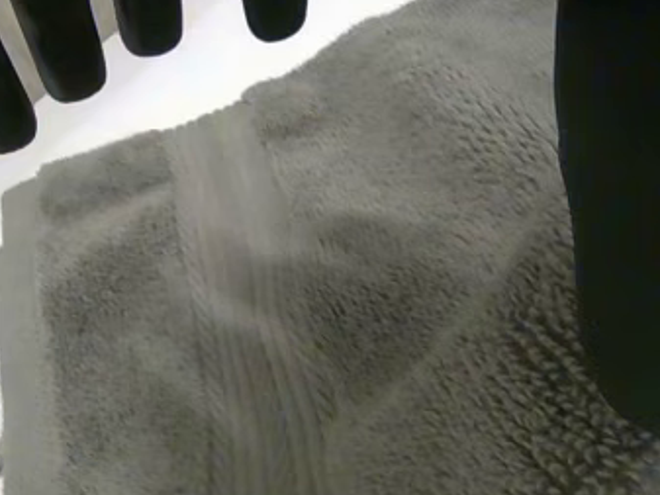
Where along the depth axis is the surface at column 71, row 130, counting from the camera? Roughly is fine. 56cm
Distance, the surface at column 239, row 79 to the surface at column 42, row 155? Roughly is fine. 17cm
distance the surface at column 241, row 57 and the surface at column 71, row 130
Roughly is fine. 14cm
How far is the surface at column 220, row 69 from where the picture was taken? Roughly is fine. 52cm
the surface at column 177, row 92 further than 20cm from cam yes
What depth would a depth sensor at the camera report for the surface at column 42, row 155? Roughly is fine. 56cm
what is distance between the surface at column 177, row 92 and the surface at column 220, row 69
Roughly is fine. 3cm
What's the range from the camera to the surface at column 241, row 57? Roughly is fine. 52cm
